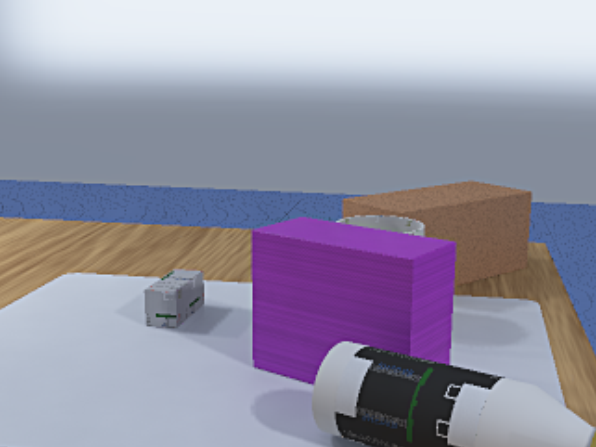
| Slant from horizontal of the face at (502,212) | 90 deg |
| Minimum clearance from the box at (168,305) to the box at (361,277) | 9.9 cm |
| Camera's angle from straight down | 78 deg |
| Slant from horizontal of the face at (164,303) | 90 deg |
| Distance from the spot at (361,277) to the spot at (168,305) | 20.2 cm |
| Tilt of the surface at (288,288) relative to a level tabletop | 90 deg |
